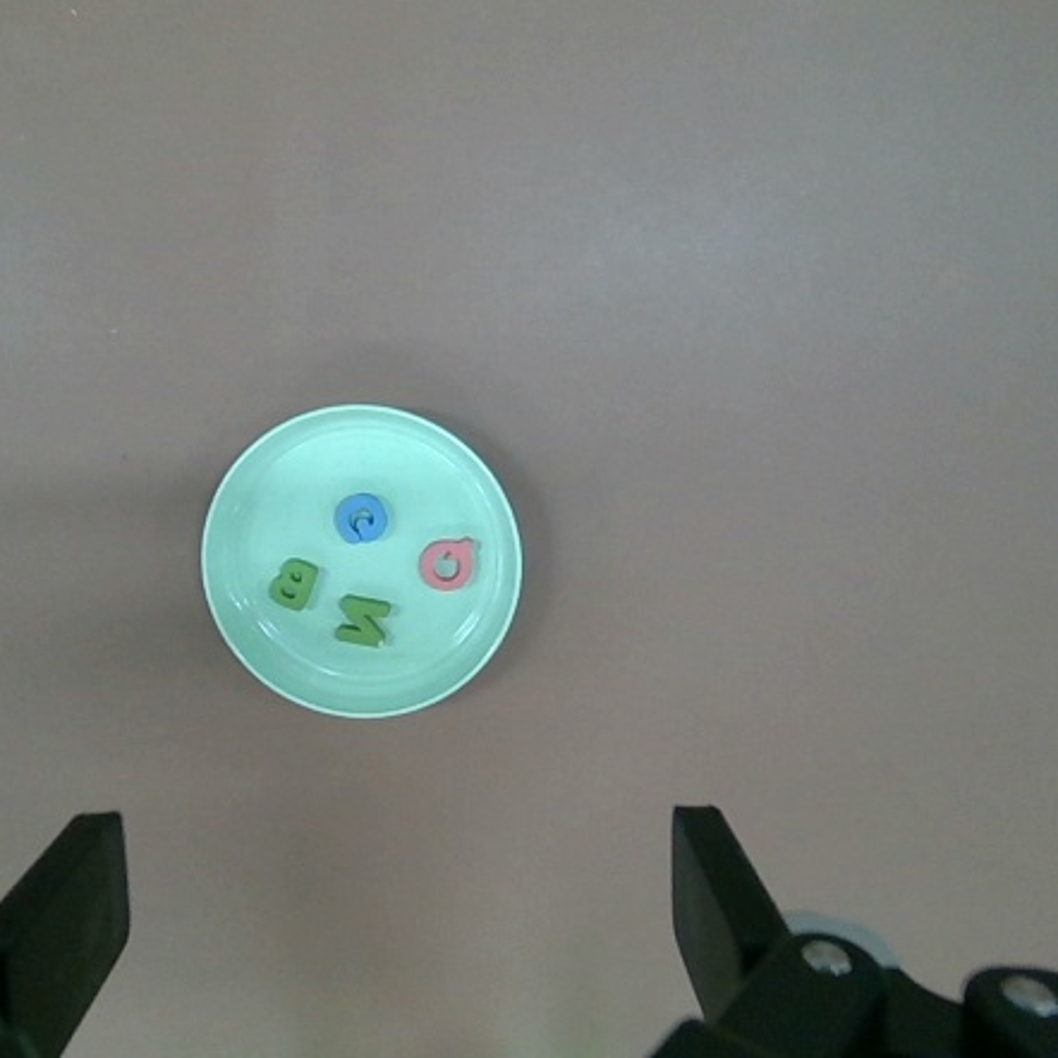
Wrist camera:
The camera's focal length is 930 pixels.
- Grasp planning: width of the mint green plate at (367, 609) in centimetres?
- approx. 19.8 centimetres
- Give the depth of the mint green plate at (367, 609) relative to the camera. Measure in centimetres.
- approx. 59.6 centimetres
